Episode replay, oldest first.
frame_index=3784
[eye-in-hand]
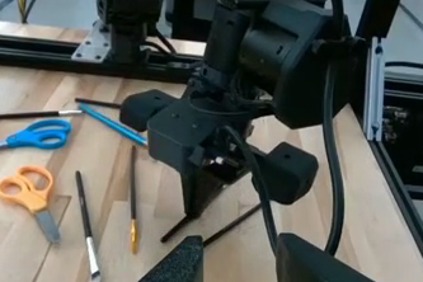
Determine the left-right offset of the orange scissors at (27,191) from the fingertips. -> Left by 190 mm
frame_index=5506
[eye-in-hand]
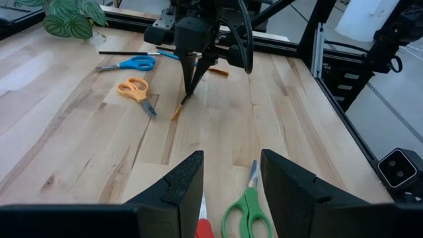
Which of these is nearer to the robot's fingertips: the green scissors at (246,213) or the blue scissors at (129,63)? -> The green scissors
